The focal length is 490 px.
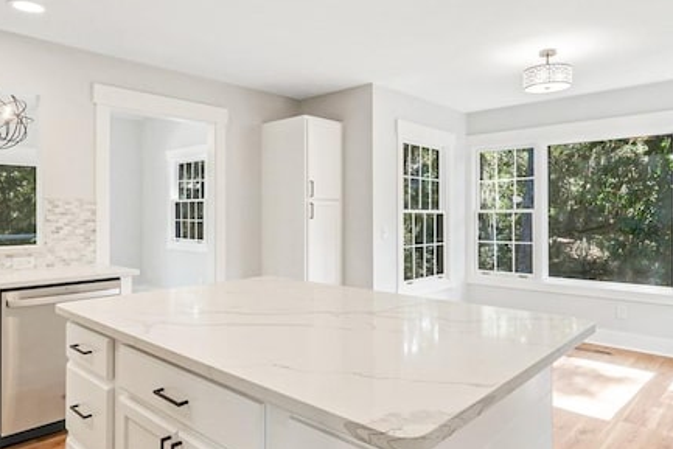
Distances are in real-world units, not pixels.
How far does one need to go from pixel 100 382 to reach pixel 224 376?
0.77 m

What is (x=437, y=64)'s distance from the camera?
12.3 ft

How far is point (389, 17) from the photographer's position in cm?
286

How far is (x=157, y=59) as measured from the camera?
3.63 meters

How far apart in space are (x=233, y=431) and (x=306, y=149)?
3.26 meters

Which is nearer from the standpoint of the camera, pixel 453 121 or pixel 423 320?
pixel 423 320

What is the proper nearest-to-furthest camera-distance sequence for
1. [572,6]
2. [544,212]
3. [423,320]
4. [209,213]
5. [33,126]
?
1. [423,320]
2. [572,6]
3. [33,126]
4. [209,213]
5. [544,212]

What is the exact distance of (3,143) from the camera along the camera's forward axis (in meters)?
3.16

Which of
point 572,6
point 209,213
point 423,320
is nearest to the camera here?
point 423,320

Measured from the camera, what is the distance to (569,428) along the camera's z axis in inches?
116

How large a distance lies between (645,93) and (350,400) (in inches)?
186

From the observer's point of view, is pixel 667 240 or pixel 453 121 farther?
pixel 453 121

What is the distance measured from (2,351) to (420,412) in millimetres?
2597

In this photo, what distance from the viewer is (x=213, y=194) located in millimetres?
4217

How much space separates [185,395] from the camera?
4.19ft

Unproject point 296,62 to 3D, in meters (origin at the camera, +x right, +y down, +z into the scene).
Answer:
(-0.31, -1.26, 3.71)

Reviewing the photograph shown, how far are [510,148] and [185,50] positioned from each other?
360 centimetres

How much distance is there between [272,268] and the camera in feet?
14.7

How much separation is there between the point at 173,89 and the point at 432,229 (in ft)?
9.69

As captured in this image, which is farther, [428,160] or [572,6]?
[428,160]

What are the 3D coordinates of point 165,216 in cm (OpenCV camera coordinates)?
(-223, -11, 635)

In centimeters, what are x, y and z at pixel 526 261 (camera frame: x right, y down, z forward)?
(207, 40, 530)

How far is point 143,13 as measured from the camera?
2.78 metres
